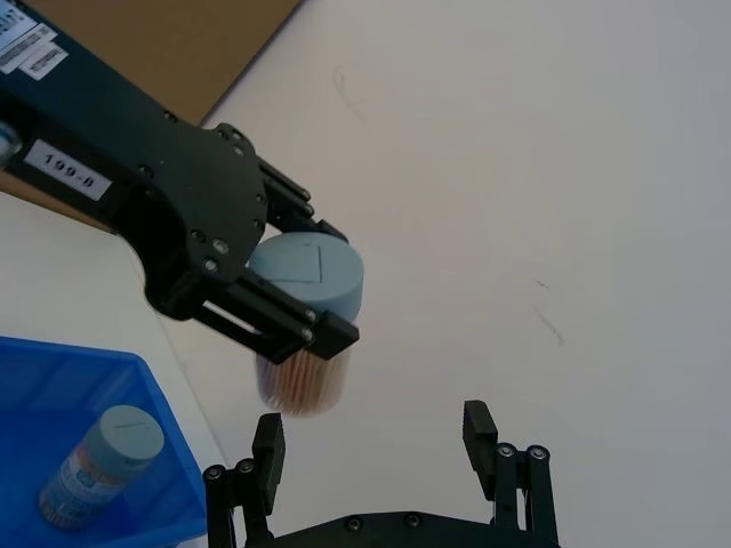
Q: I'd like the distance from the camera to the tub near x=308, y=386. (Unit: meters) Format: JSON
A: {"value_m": 0.204}
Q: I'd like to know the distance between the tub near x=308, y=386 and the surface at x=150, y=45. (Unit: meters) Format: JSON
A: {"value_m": 0.594}
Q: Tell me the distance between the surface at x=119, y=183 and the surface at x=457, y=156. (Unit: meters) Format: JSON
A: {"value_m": 0.398}
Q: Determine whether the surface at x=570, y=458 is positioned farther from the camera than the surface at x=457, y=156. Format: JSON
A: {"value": false}
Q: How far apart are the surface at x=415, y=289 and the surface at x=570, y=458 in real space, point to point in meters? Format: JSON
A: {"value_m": 0.200}
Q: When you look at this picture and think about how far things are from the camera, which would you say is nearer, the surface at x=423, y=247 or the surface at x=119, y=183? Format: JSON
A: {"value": "surface at x=119, y=183"}
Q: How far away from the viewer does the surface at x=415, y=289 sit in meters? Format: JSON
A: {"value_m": 0.455}
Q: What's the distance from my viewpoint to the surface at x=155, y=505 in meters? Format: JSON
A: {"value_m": 0.361}
